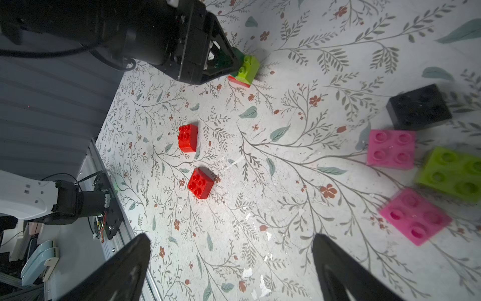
After rotating the picture half a turn, is the pink square brick at pixel <416, 217> on the left or right of the lime green lego brick at pixel <248, 71>? Format: JSON
=> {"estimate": "left"}
If a lamp at the camera lit two equally pale objects, which would get less light, the pink square brick at pixel <416, 217> or the lime green lego brick at pixel <248, 71>? Format: JSON
=> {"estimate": "the lime green lego brick"}
If a detector's box slid from the lime green lego brick at pixel <248, 71> onto the pink square brick at pixel <416, 217> by mistake, did it slide right or left? Format: JSON
=> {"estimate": "right"}
A rangefinder aimed at the lime green lego brick at pixel <248, 71> accidentally measured the pink square brick at pixel <416, 217> instead. Is the resulting reading for the lime green lego brick at pixel <248, 71> too low or too high? Format: JSON
=> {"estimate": "too low"}
Were the photo printed and hung upside down on a wall, which of the pink square brick at pixel <416, 217> or the lime green lego brick at pixel <248, 71> would be seen nearer the ceiling? Format: JSON
=> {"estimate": "the pink square brick"}
